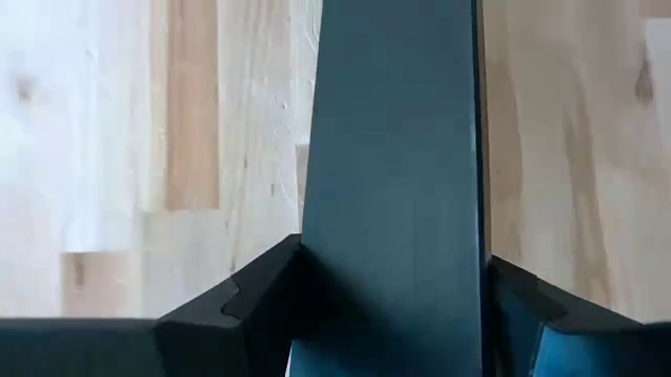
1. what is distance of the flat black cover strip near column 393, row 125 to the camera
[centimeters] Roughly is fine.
About 9 cm.
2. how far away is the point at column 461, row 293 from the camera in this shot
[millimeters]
About 78 mm.
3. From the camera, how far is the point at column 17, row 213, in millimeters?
About 188 mm.
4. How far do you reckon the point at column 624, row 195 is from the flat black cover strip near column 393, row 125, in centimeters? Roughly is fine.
About 19 cm.
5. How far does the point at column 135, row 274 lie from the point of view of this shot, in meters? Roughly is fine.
About 0.19 m.
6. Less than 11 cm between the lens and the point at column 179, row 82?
No.
